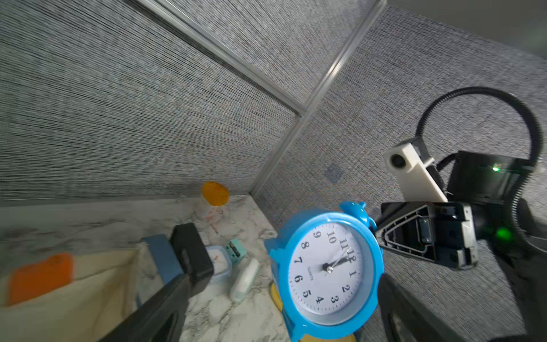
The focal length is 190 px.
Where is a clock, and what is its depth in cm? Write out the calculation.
Location: (323, 251)
Endpoints: (275, 285), (382, 260)
Apparent size = √((382 - 275)² + (285 - 260)²) = 110 px
Physical size ≈ 10.1 cm
Depth = focal length × physical size / apparent size = 190 × 10.1 / 110 = 17.4 cm
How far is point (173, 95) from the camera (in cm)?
49.8
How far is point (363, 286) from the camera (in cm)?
18.2
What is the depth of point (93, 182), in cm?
49.5
